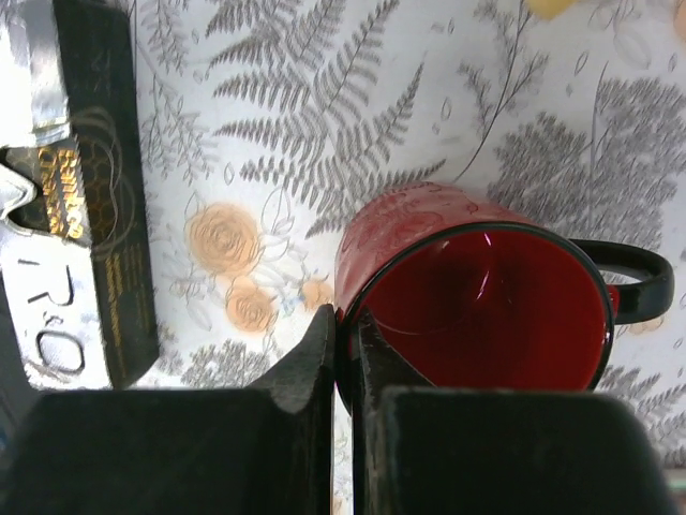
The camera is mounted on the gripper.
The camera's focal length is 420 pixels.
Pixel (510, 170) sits 7.8 inches from the camera.
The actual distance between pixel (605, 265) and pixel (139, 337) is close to 8.9 inches.
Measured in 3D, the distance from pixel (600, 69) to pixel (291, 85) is 5.4 inches.
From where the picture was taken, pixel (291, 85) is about 7.6 inches away.
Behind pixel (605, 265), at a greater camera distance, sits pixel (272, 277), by 3.1 inches.
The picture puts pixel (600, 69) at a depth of 7.1 inches.
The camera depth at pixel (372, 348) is 4.0 inches.
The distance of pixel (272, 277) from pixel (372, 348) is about 5.3 inches.
